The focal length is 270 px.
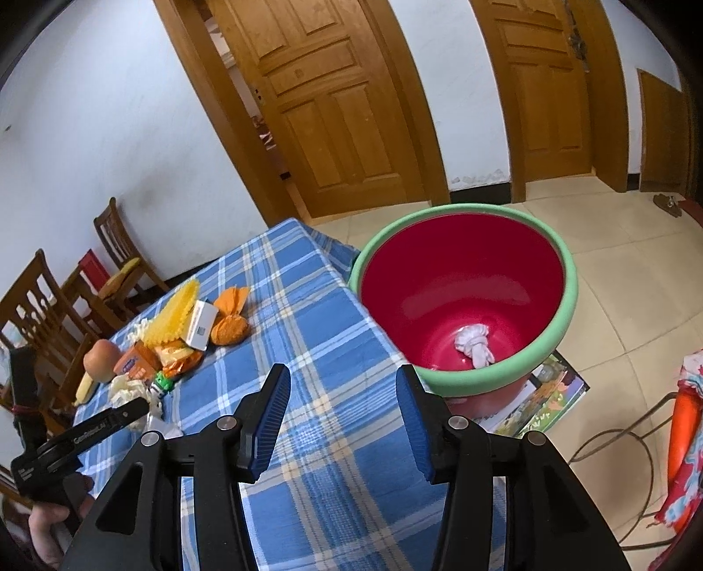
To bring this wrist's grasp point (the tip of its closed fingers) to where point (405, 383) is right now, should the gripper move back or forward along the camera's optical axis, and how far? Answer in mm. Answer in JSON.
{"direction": "back", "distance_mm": 26}

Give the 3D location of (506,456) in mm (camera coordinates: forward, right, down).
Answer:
(63, 49, 48)

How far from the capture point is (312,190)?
1.631 m

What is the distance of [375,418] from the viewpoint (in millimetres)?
164

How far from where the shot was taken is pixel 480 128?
0.961m

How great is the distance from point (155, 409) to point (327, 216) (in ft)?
5.514

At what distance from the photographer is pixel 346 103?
116.4cm

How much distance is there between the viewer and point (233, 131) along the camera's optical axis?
1.062m

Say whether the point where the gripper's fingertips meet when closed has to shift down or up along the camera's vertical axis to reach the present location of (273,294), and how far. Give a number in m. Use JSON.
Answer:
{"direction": "up", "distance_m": 0.043}

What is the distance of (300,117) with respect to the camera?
128.5cm

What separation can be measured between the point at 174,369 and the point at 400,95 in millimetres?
1420

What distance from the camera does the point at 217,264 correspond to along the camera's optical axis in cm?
44.0

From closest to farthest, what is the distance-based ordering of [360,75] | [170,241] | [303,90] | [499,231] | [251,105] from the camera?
[499,231], [360,75], [303,90], [251,105], [170,241]

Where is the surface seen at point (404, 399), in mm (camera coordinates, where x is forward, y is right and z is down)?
(101, 23, 39)

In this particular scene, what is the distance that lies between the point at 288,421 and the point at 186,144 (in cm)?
152.0

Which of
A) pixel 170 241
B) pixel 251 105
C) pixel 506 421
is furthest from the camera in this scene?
pixel 170 241

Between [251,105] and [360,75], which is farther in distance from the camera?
[251,105]

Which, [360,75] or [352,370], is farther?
[360,75]

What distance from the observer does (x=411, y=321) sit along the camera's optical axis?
0.429 meters

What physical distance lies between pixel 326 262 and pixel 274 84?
148.1 cm

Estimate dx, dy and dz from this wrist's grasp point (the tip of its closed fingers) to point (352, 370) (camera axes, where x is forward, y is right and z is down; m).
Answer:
(0.069, 0.004, 0.016)

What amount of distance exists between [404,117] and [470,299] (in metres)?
1.179

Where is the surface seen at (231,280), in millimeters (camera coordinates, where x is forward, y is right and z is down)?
(375, -167, -30)

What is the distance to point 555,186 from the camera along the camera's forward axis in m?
1.178

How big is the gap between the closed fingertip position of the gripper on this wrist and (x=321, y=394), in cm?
7.3

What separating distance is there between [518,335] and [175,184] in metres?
1.713

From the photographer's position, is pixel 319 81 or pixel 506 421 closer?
pixel 506 421
